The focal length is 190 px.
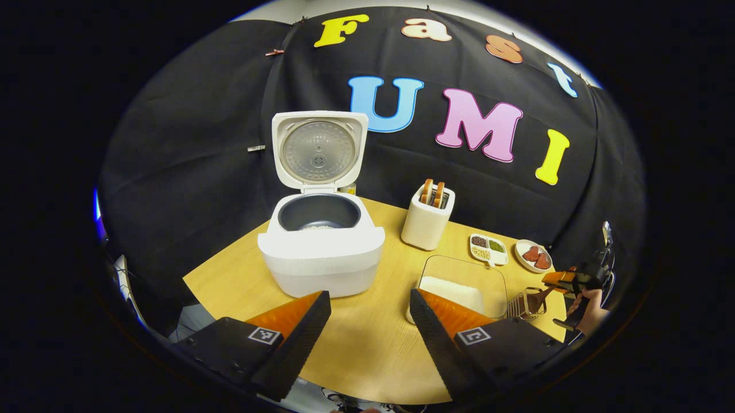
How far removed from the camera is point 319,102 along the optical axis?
730 millimetres

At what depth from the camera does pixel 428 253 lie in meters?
0.563

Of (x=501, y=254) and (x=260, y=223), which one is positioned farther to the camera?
(x=260, y=223)

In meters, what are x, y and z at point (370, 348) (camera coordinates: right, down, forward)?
(0.003, 0.311, 0.268)

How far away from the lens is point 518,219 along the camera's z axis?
0.668m

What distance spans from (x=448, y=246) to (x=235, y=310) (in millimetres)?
680

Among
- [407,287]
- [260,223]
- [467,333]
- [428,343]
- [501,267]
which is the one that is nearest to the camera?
[467,333]

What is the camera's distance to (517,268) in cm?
47.5

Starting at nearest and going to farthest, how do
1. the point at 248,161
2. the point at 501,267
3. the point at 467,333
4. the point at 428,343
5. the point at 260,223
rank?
the point at 467,333 → the point at 428,343 → the point at 501,267 → the point at 248,161 → the point at 260,223

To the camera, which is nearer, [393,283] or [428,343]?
[428,343]

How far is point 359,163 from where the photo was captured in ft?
1.646

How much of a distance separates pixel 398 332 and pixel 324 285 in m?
0.200

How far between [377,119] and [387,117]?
0.045 meters

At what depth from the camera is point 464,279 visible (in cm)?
45.0

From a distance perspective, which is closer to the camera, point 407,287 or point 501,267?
point 407,287

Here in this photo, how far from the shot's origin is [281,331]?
0.075 m

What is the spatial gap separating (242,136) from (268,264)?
874mm

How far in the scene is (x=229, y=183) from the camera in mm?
761

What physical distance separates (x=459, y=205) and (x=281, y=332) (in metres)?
0.831

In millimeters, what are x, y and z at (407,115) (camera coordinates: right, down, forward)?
(161, -451, 657)

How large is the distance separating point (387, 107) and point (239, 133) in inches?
29.90

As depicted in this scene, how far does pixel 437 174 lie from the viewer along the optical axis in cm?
73.7

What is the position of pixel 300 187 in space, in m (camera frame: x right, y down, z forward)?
(-0.202, -0.078, 0.511)
